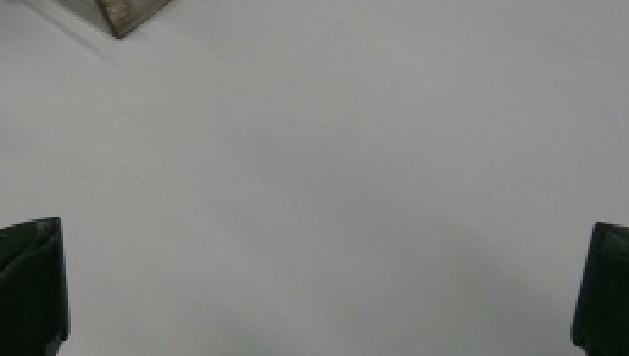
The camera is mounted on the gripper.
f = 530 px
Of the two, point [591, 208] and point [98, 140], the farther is point [98, 140].
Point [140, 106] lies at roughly 0.237 m from the camera.
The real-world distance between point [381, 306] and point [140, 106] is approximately 0.143 m.
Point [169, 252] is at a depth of 0.185 m.
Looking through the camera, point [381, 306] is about 0.165 m away.
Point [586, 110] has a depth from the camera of 0.206 m.
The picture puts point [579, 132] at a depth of 0.200 m.
